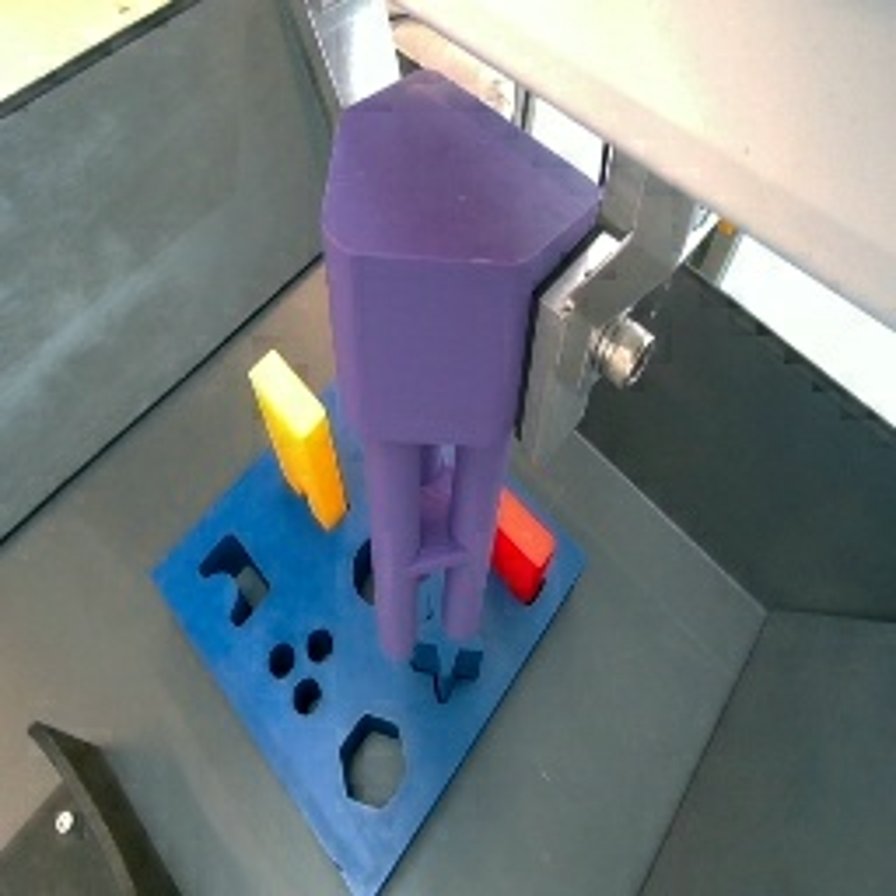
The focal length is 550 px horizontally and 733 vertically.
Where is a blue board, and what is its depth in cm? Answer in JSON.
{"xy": [302, 666], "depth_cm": 37.1}
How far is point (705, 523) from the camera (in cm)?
45.2
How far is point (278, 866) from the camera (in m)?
0.368
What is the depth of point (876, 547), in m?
0.363
